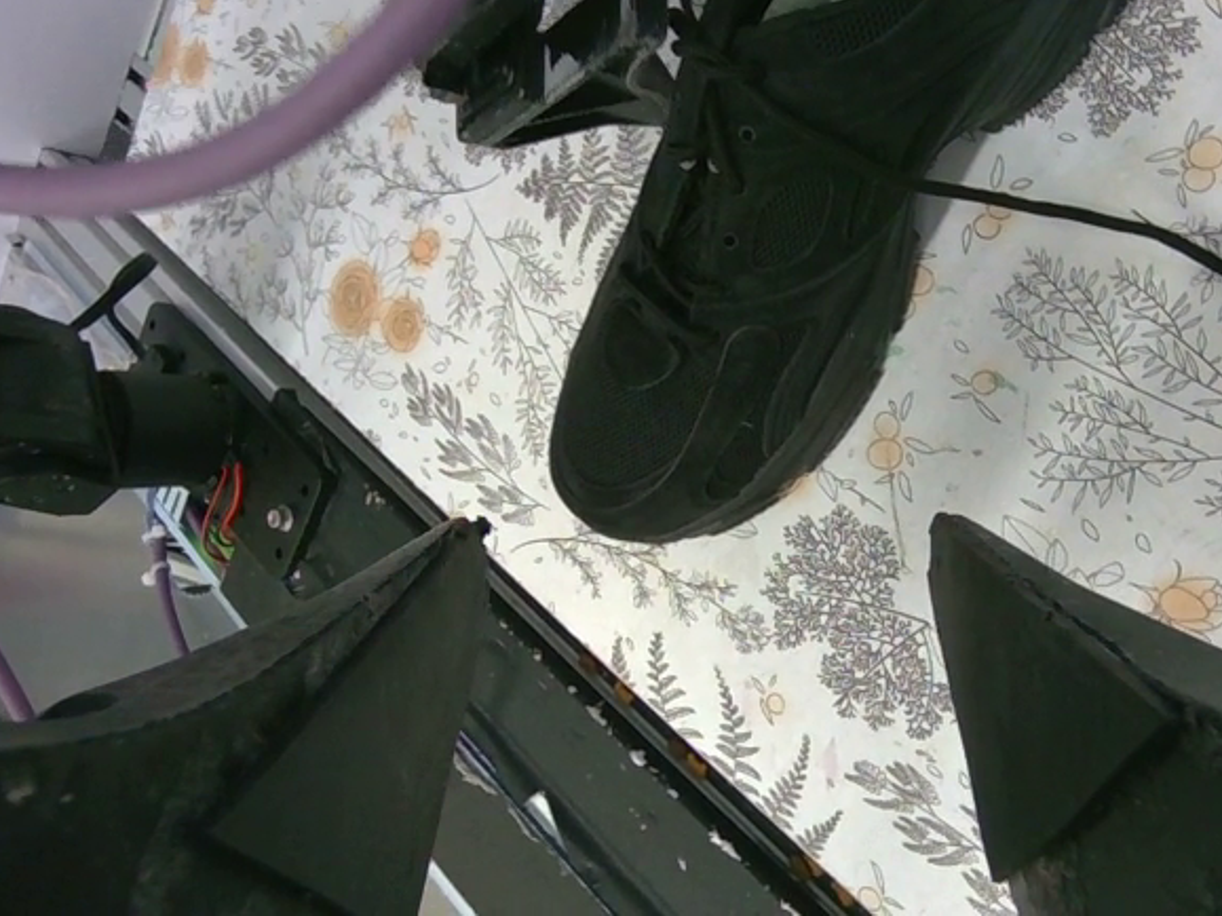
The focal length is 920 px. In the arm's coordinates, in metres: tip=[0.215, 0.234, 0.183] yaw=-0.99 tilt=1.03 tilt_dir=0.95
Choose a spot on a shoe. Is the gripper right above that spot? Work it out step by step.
Shoe: at (750, 304)
Where the gripper would land: (993, 498)
Gap right in the picture ≈ -0.050 m
Gap up in the picture ≈ 0.058 m
Picture right, in the arm's axes = (cos(yaw), sin(yaw)) = (cos(-0.99), sin(-0.99)) = (0.549, -0.836)
Picture up, in the arm's axes = (-sin(yaw), cos(yaw)) = (0.836, 0.549)
Move = gap right · picture right + gap up · picture up = -0.050 · (0.549, -0.836) + 0.058 · (0.836, 0.549) = (0.021, 0.074) m
Target = tip + move = (0.215, 0.234) + (0.021, 0.074) = (0.236, 0.308) m
Length of the move = √(0.021² + 0.074²) = 0.077 m
Lined up (within 0.02 m)? 0.077 ≥ 0.02, so no
